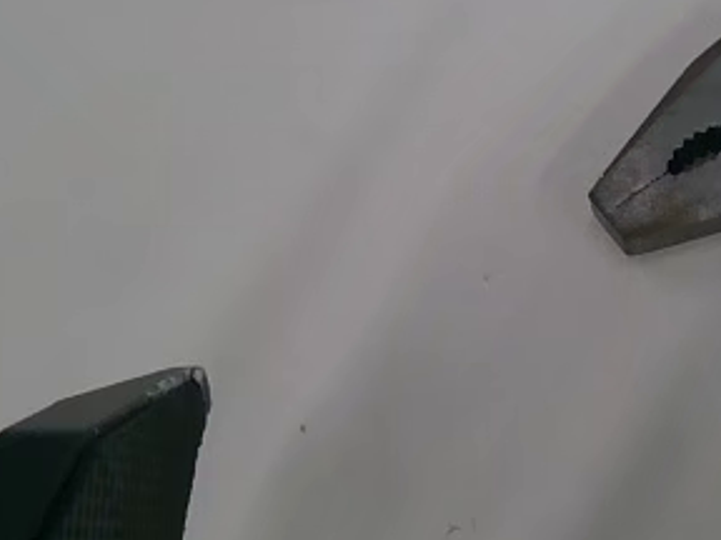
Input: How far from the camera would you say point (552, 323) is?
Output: 15.2 cm
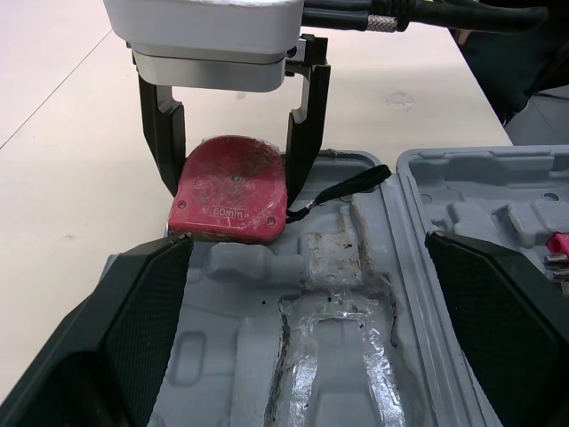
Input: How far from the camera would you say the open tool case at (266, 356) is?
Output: 14.3 cm
